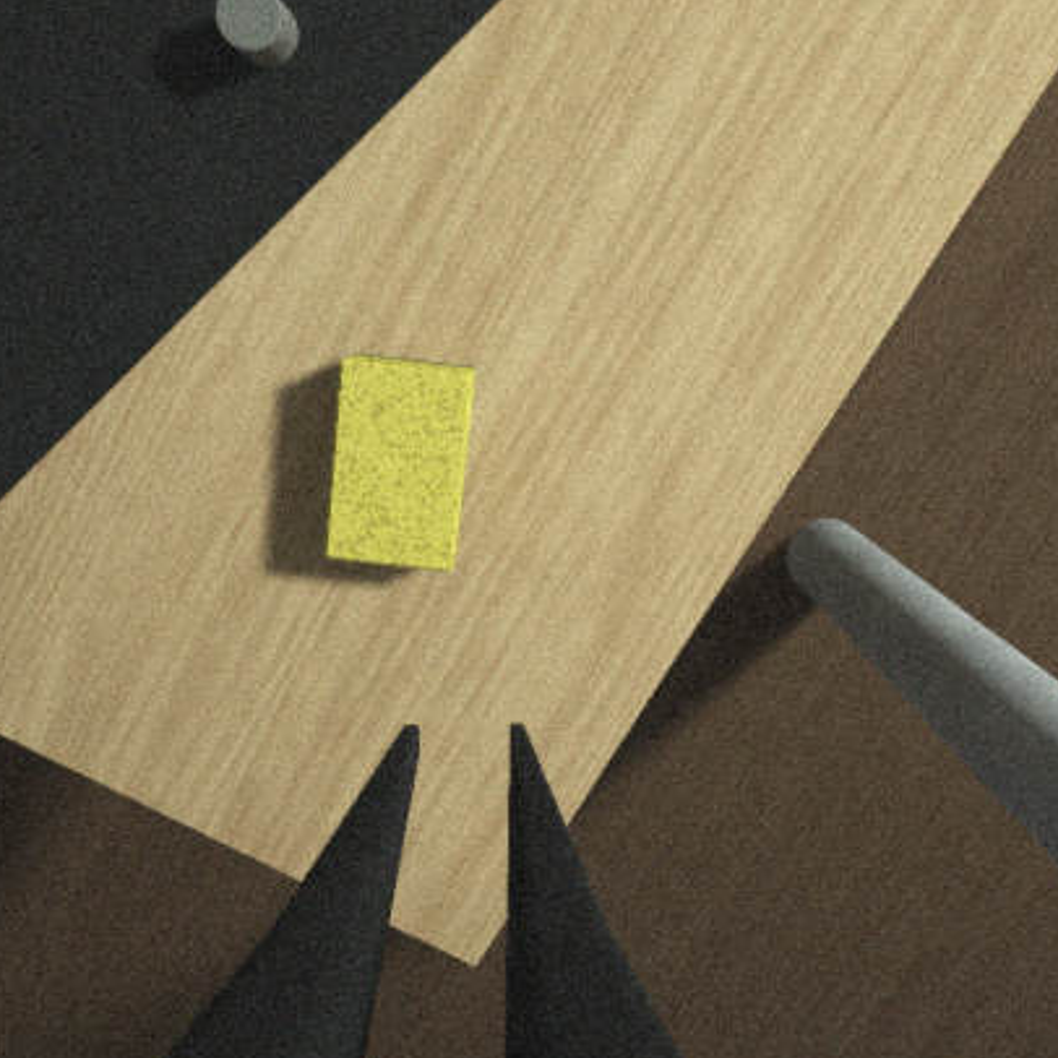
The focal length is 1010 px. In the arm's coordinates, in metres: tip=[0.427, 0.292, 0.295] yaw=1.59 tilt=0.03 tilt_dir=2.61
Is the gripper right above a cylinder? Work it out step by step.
Cylinder: at (256, 22)
Going straight down, the gripper lands at: (489, 424)
Offset right in the image ≈ -0.090 m
Offset up in the image ≈ 0.169 m
Image right, in the arm's axes = (cos(yaw), sin(yaw)) = (cos(1.59), sin(1.59)) = (-0.019, 1.000)
Image up, in the arm's axes = (-sin(yaw), cos(yaw)) = (-1.000, -0.019)
Move = offset right × image right + offset up × image up = -0.090 × (-0.019, 1.000) + 0.169 × (-1.000, -0.019) = (-0.167, -0.093) m
New position = tip + move = (0.427, 0.292) + (-0.167, -0.093) = (0.260, 0.199) m
Length of the move = √((-0.167)² + (-0.093)²) = 0.191 m
Lined up (within 0.02 m)? 0.191 ≥ 0.02, so no
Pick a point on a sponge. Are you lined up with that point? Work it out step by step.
Sponge: at (397, 462)
Going straight down, the gripper lands at: (489, 424)
Offset right in the image ≈ -0.041 m
Offset up in the image ≈ -0.011 m
Image right, in the arm's axes = (cos(yaw), sin(yaw)) = (cos(1.59), sin(1.59)) = (-0.019, 1.000)
Image up, in the arm's axes = (-sin(yaw), cos(yaw)) = (-1.000, -0.019)
Move = offset right × image right + offset up × image up = -0.041 × (-0.019, 1.000) + (-0.011) × (-1.000, -0.019) = (0.012, -0.041) m
New position = tip + move = (0.427, 0.292) + (0.012, -0.041) = (0.439, 0.251) m
Length of the move = √(0.012² + (-0.041)²) = 0.043 m
Lined up (within 0.02 m)? 0.043 ≥ 0.02, so no
